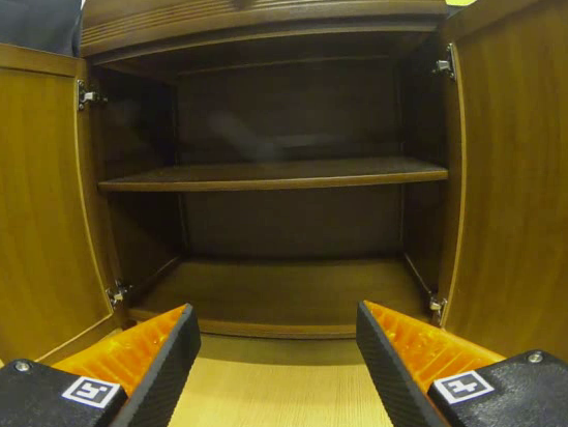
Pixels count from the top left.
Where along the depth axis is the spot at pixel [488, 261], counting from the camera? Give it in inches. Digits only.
13.2

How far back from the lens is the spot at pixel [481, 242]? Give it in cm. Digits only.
35.3

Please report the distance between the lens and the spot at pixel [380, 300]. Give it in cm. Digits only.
58.8

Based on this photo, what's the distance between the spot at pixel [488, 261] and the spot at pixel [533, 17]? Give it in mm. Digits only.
296

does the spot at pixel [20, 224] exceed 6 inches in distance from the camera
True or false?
True.

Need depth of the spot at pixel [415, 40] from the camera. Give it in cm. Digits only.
41.3

